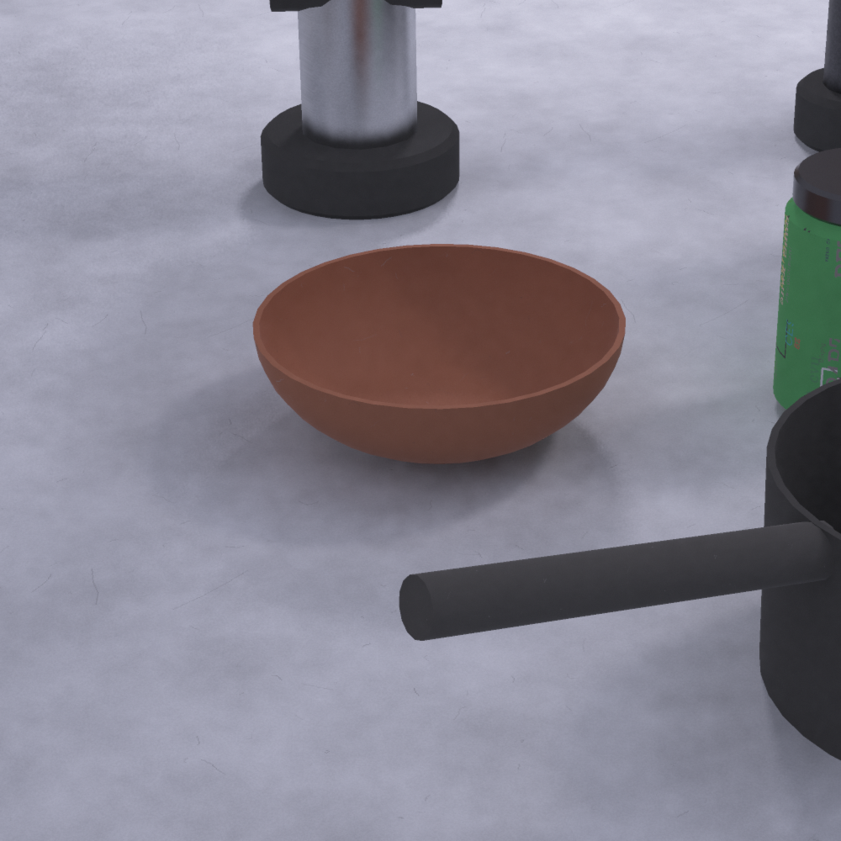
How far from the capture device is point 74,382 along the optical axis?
1131 millimetres

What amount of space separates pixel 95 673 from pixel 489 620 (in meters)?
0.228

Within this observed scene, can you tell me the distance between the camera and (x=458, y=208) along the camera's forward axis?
1314 mm

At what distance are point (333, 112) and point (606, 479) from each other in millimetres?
353

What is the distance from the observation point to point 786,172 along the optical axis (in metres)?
1.354

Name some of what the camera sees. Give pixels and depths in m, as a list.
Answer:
- bowl [439,349]: 1.134 m

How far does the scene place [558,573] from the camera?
0.758m

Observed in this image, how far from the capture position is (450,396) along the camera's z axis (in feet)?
3.620

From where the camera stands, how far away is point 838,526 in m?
0.948

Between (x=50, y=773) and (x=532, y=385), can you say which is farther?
(x=532, y=385)

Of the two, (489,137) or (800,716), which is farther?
(489,137)

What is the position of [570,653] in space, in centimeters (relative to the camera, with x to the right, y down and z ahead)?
(6.1, 9.4, 91.7)

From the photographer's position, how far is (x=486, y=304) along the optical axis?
113.8 centimetres

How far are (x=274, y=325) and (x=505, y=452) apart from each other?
0.137 m

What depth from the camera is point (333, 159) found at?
1290 millimetres

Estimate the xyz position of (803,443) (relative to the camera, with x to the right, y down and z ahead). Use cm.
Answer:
(15.3, 0.9, 91.1)

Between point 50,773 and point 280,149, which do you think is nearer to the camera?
point 50,773

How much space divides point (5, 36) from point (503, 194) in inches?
17.63
